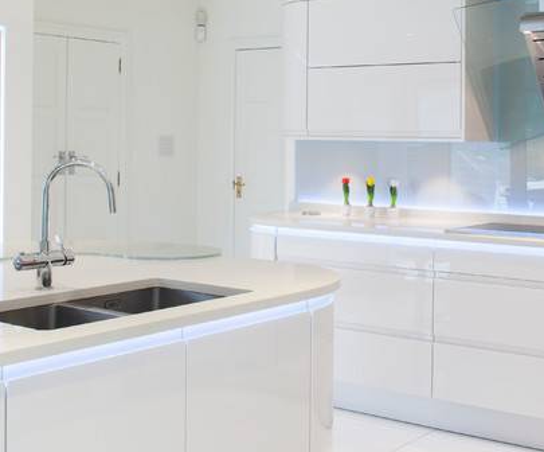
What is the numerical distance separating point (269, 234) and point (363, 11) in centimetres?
128

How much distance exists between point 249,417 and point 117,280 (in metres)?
0.57

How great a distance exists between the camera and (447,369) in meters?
4.33

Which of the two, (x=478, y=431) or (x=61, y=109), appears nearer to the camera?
(x=478, y=431)

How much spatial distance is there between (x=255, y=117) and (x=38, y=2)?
170 cm

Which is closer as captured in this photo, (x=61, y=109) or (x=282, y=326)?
(x=282, y=326)

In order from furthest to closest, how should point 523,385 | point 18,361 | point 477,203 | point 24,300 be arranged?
1. point 477,203
2. point 523,385
3. point 24,300
4. point 18,361

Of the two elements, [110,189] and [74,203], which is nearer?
[110,189]

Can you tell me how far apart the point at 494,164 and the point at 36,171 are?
296 cm

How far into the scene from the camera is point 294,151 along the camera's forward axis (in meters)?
5.51

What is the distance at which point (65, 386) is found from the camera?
79.5 inches

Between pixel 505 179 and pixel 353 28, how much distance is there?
113 cm

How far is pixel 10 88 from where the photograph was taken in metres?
5.52

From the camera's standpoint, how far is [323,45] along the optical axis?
503cm

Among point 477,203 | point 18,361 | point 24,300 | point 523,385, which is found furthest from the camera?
point 477,203

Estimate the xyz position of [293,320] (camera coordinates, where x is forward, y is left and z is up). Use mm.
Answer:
(2647, -63, -270)

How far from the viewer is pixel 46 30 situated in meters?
6.09

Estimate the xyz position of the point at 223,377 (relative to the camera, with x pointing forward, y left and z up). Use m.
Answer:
(2.42, 0.12, -0.39)

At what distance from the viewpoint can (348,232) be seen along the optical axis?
464 centimetres

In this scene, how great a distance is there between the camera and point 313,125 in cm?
513

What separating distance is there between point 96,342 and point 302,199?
3.50 meters

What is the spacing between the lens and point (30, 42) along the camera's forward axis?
5578 millimetres

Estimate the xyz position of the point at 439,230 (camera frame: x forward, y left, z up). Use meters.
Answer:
(4.38, -0.80, -0.02)
